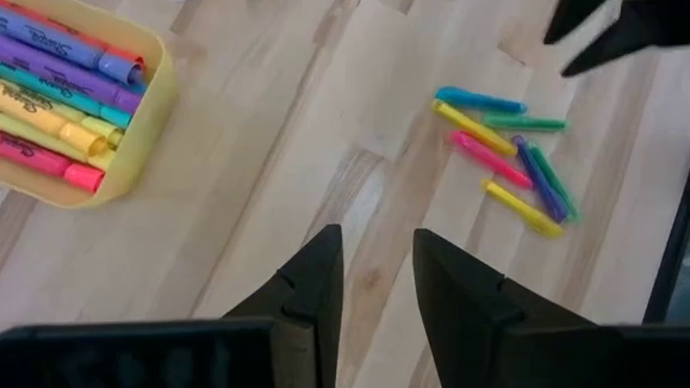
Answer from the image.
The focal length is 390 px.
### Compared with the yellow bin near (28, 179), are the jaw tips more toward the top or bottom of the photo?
bottom

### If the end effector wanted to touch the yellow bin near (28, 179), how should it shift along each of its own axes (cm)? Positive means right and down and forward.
(-24.0, +4.0, +15.9)

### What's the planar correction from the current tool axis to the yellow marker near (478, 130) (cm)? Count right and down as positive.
(+10.5, +2.3)

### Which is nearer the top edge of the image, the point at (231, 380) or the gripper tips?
the gripper tips

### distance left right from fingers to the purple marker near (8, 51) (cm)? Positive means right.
-25.0

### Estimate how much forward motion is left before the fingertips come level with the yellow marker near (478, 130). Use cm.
23.9

